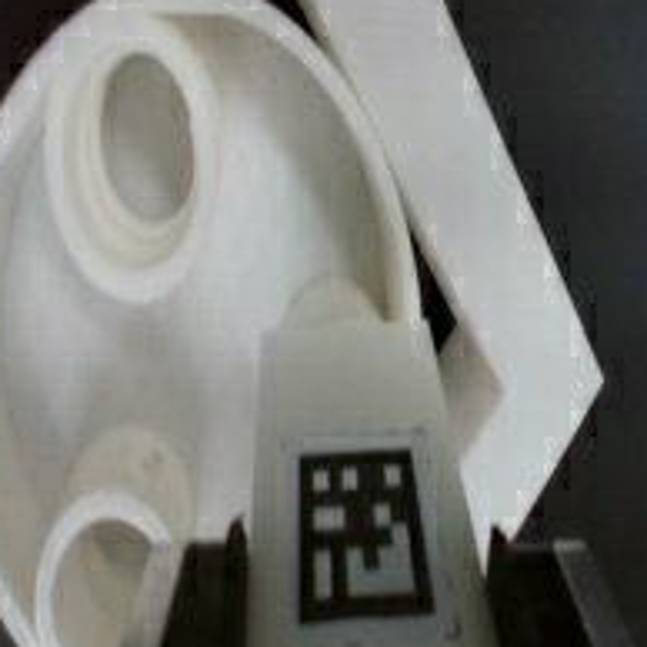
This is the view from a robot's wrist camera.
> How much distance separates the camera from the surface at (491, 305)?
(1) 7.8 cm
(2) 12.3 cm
(2)
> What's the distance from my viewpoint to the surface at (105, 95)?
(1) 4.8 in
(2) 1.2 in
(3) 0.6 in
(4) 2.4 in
(1)
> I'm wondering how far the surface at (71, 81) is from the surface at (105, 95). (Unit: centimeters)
2.0 cm
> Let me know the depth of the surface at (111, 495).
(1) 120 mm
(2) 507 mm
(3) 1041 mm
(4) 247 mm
(1)
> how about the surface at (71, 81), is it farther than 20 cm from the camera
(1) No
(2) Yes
(1)
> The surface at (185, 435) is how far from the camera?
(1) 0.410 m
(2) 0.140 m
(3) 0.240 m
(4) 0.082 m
(2)
